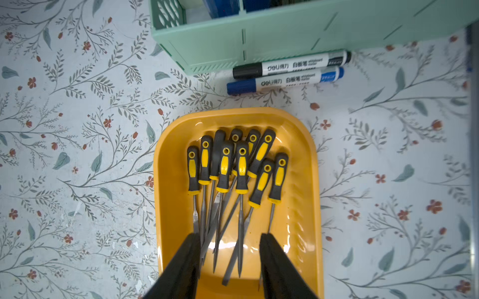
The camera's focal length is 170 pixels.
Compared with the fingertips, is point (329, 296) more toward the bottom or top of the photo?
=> Bottom.
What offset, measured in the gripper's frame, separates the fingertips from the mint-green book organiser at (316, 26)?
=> Right 8.0 cm, up 11.2 cm, forward 13.0 cm.
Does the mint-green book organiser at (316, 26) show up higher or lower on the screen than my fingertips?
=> Higher.
